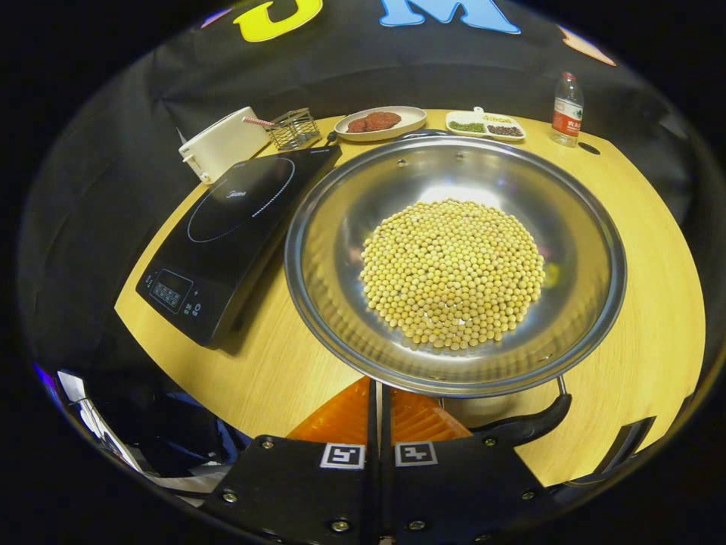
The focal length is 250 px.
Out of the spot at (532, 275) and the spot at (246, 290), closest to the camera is the spot at (532, 275).
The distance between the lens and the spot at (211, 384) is 21.0 cm.
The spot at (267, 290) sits 26.7 cm from the camera.
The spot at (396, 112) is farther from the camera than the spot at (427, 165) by 24.1 cm.
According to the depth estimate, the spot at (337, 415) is 9.2 cm from the camera.
